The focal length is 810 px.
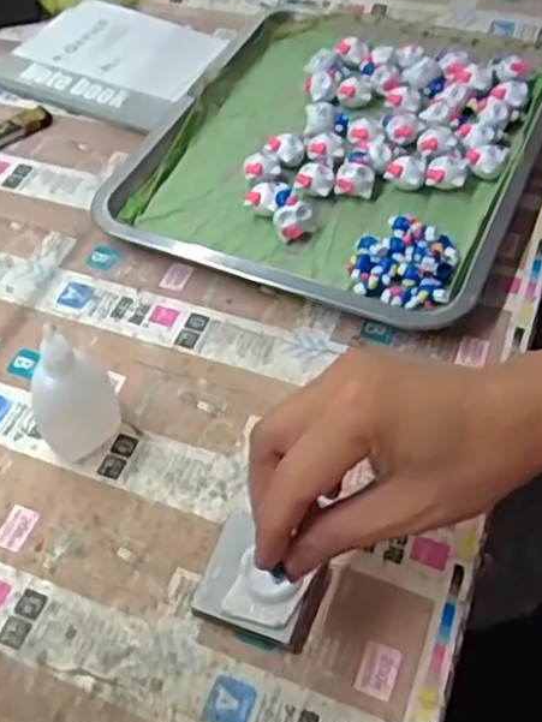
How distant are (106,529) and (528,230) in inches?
12.68

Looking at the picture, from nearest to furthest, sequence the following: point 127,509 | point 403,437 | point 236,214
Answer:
point 403,437, point 127,509, point 236,214

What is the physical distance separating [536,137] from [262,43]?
0.237 meters

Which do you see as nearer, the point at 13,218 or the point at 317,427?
the point at 317,427

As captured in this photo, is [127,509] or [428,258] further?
[428,258]

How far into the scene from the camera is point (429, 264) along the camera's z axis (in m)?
0.488

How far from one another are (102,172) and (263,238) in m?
0.144

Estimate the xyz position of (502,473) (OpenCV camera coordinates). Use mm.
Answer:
(87, 42, 316)

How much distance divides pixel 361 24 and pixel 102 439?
402 millimetres

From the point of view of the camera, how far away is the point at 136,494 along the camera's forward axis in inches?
16.82

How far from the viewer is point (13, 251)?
1.802ft

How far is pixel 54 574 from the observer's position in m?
0.399

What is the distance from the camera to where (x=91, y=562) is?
40.2 cm

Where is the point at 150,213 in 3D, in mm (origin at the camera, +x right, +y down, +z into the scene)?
(-83, -102, 551)

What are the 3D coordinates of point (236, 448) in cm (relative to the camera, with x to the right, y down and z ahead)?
(-1.9, 4.7, 44.1)

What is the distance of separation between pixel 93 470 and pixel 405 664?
0.609 ft

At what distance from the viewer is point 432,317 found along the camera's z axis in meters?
0.467

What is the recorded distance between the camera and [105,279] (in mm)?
527

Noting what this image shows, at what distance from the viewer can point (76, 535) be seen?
0.412 m

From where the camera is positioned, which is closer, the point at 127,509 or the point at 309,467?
the point at 309,467

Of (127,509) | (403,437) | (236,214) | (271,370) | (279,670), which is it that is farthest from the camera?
(236,214)

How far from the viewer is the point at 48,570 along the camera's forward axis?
15.77 inches

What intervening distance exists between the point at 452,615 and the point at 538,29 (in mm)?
472
